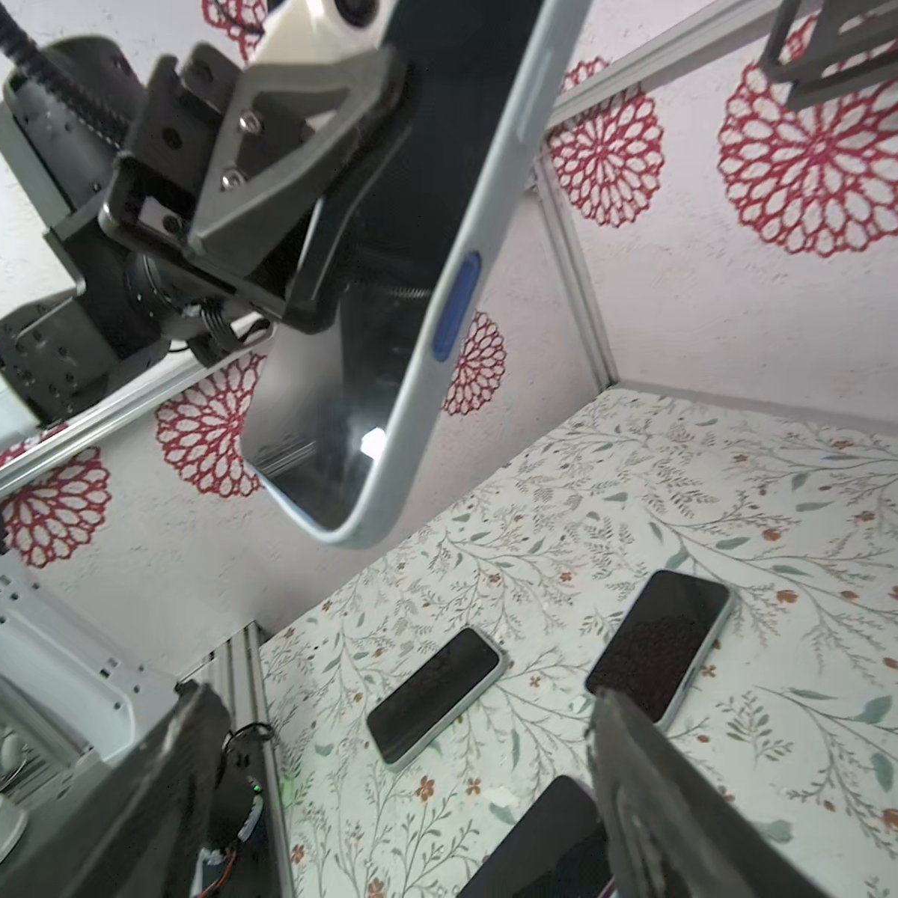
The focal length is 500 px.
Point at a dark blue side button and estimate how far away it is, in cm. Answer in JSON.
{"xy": [468, 275], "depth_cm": 9.9}
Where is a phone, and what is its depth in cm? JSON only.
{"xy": [464, 668], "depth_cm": 51.7}
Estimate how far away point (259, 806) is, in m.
0.49
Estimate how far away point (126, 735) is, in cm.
40.9
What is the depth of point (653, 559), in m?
0.53
